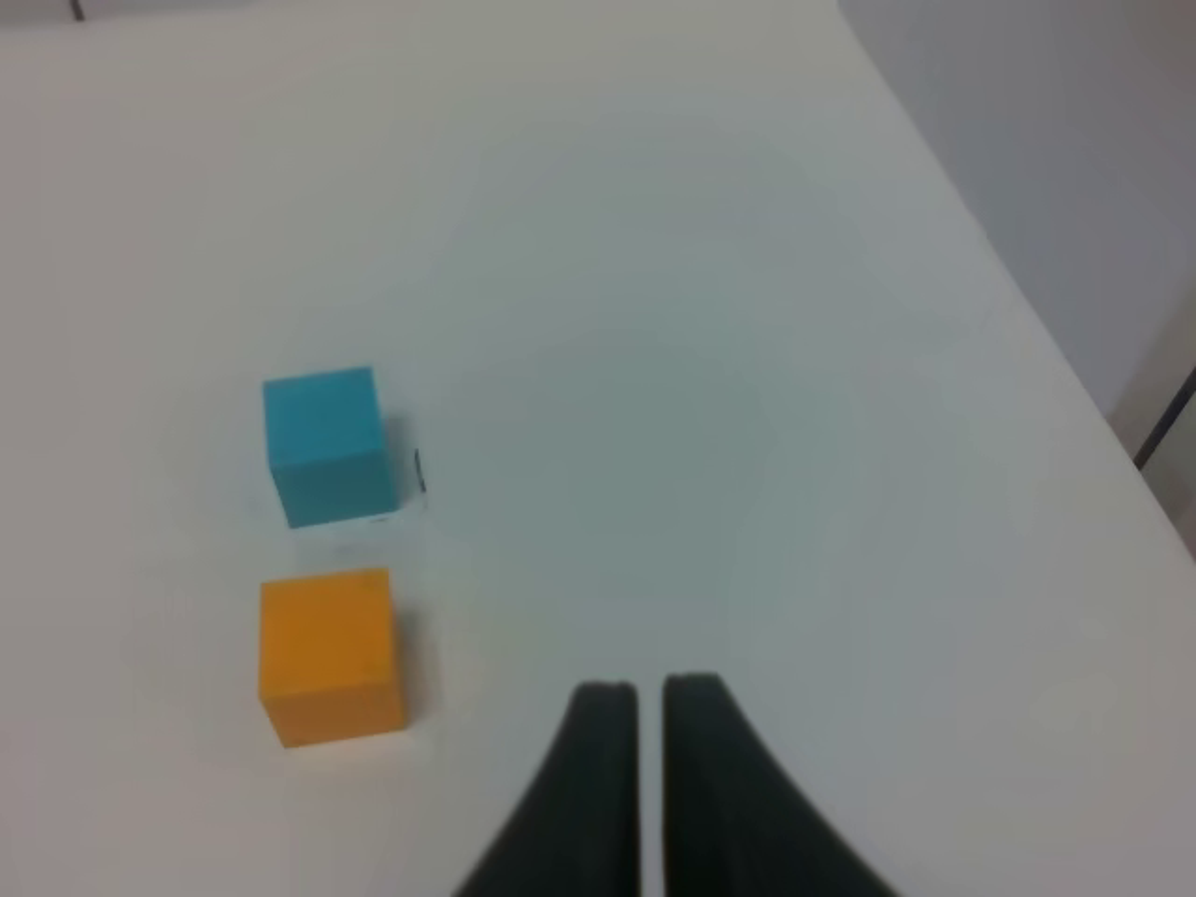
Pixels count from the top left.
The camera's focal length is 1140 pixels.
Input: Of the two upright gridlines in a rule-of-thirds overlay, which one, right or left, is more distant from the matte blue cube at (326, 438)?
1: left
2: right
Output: 2
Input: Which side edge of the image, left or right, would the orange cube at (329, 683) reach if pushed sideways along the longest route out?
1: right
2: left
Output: 1
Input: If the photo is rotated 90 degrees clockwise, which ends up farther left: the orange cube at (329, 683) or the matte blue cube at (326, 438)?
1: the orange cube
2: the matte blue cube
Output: 1
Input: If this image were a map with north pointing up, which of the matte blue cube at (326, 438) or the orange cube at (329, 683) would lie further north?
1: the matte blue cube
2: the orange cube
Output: 1
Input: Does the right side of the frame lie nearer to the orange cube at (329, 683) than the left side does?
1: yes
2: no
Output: 2
